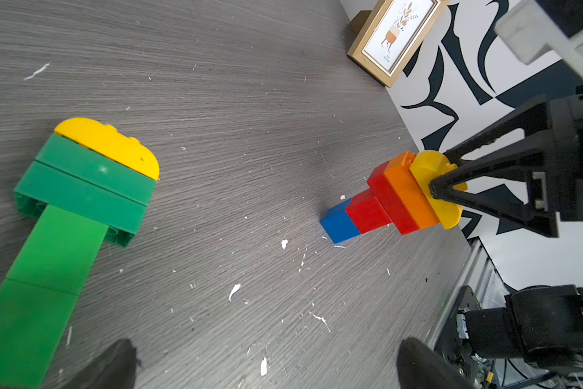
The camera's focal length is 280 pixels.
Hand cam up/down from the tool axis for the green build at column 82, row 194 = up
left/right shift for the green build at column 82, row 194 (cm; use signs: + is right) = -10
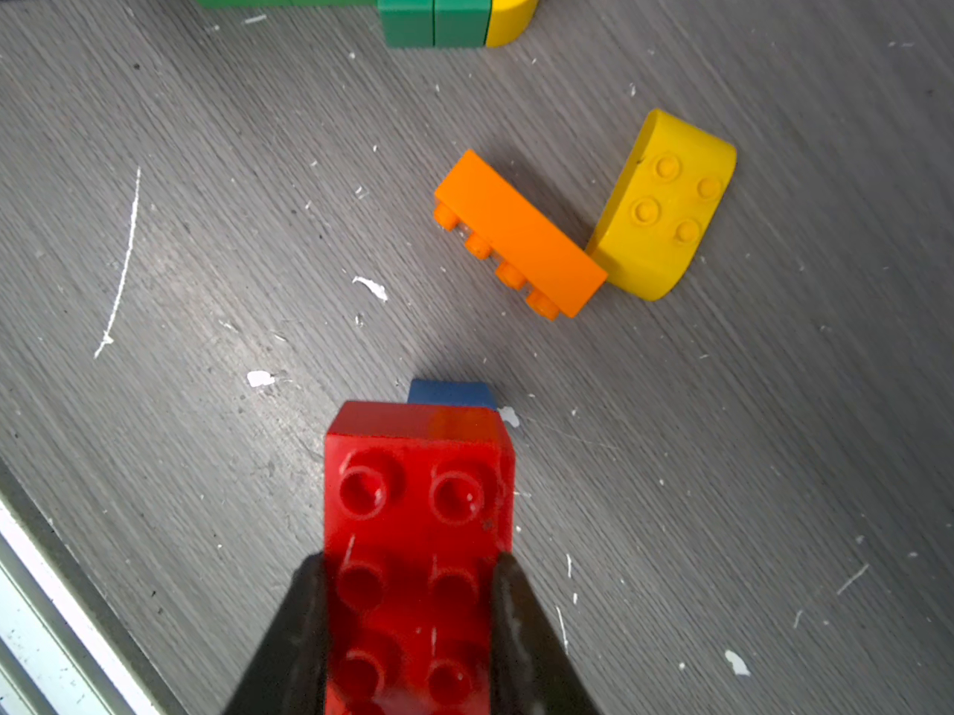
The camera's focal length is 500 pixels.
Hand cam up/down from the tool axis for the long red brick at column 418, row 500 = up
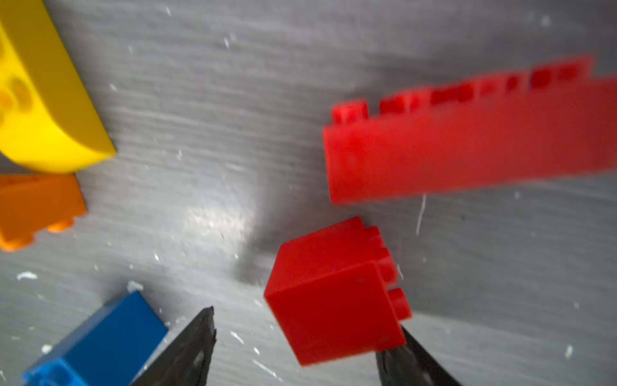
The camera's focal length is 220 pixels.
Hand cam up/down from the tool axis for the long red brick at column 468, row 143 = up
